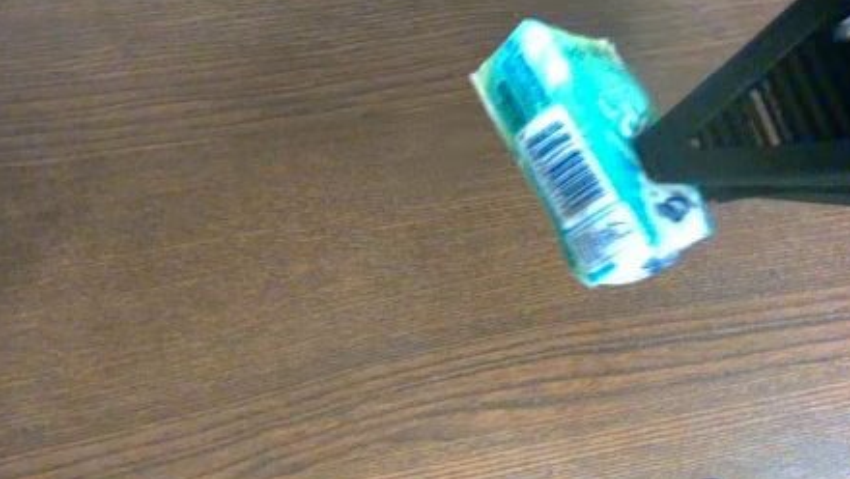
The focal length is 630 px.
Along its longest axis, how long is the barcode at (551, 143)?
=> 3.2 cm
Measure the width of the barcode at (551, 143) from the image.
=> 1.7 cm
